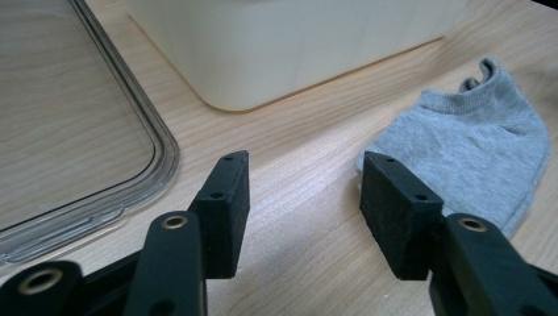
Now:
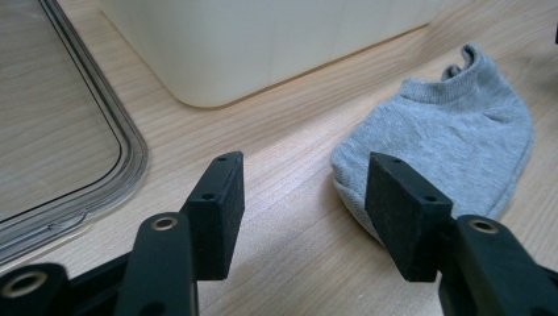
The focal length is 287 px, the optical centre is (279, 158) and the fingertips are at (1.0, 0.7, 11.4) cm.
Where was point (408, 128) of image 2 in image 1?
[429, 137]
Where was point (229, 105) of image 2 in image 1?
[255, 110]
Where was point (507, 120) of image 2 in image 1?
[523, 132]
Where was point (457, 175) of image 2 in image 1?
[476, 184]
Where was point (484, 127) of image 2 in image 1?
[502, 138]
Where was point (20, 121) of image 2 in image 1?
[58, 119]
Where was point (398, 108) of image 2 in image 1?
[418, 117]
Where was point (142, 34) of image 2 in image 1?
[175, 39]
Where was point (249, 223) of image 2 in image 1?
[277, 223]
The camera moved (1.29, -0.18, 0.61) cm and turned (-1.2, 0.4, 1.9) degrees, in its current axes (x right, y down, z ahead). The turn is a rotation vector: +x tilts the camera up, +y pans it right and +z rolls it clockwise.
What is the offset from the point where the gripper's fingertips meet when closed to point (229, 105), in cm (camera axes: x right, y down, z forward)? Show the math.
In image 1: (255, 110)
Lens distortion: small
Corrected for the turn = (255, 110) rotated by (1.2, -0.4, -1.9) degrees = (251, 105)
Shift in x = 251 - 229 = 22 px
Pixels from centre = 251 - 279 = -28 px
Depth = (focal length · move right - pixels from centre · move ahead) / shift = (287 · 1.29 - (-28) · 0.61) / 22 = (370.23 - (-17.08)) / 22 = 387.31 / 22 = 17.6 cm
Right of the camera = (x - centre x) · depth / focal length = (229 - 279) · 17.6 / 287 = -3.1 cm
Down from the camera = (y - centre y) · depth / focal length = (105 - 158) · 17.6 / 287 = -3.3 cm
Offset = (right, down, depth) - fingertips = (-3.1, -3.3, 17.6) - (1.0, 0.7, 11.4) = (-4.1, -4.0, 6.2) cm
Between the fingers? no
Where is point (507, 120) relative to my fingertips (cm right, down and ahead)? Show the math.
In image 1: (523, 132)
Lens distortion: small
Corrected for the turn = (523, 132) rotated by (1.2, -0.4, -1.9) degrees = (519, 118)
Shift in x = 519 - 507 = 12 px
Pixels from centre = 519 - 279 = 240 px
Depth = (focal length · move right - pixels from centre · move ahead) / shift = (287 · 1.29 - 240 · 0.61) / 12 = (370.23 - 146.4) / 12 = 223.83 / 12 = 18.7 cm
Right of the camera ≈ 15.1 cm
Down from the camera ≈ -2.5 cm
Offset = (right, down, depth) - fingertips = (15.1, -2.5, 18.7) - (1.0, 0.7, 11.4) = (14.1, -3.2, 7.3) cm
Between the fingers? no
